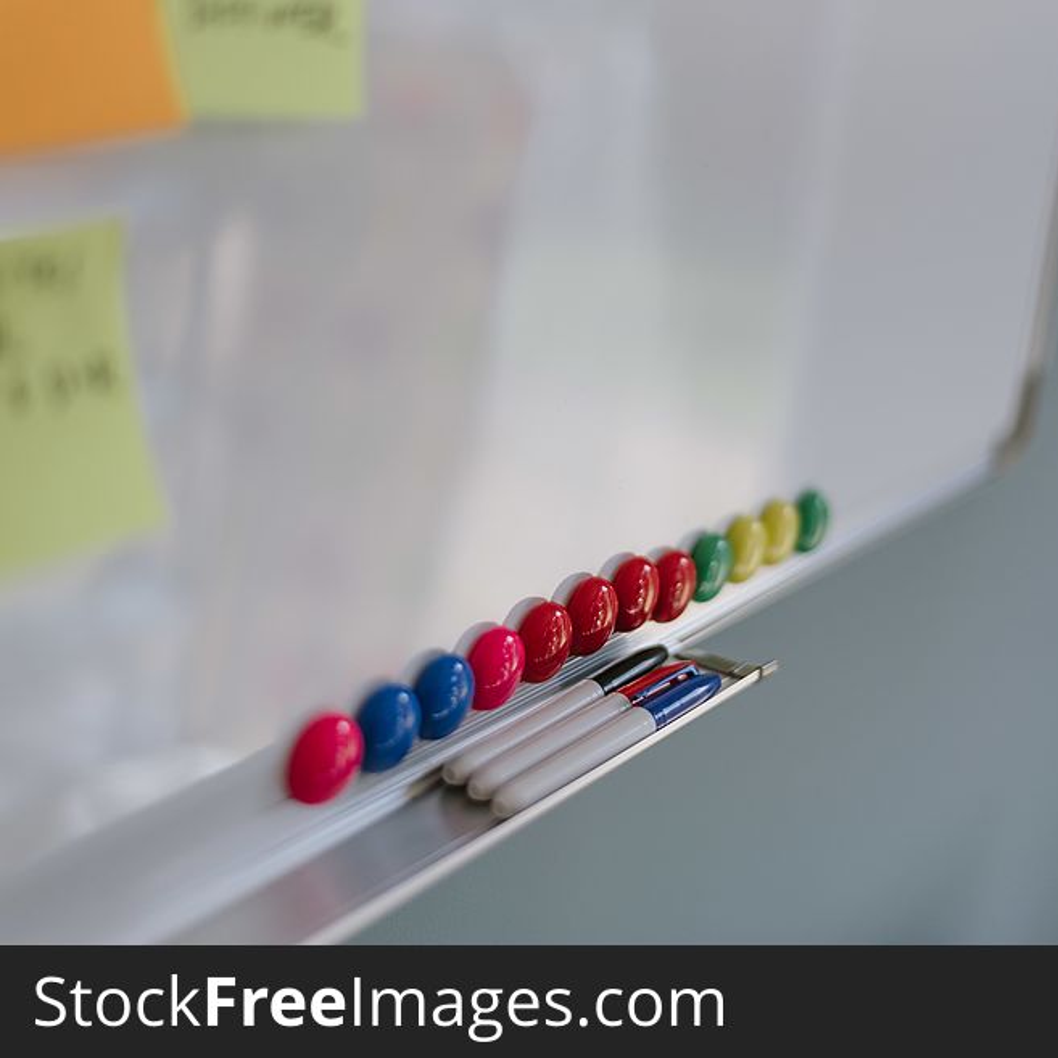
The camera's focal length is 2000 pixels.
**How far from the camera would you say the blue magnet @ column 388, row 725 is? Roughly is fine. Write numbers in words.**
Fifty-seven centimetres.

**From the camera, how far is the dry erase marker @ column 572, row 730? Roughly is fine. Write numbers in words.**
Sixty-two centimetres.

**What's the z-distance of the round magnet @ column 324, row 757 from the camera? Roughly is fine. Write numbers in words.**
Fifty-six centimetres.

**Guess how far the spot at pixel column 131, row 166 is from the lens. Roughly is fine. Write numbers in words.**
Forty-eight centimetres.

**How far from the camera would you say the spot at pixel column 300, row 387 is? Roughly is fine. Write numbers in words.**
Fifty-three centimetres.

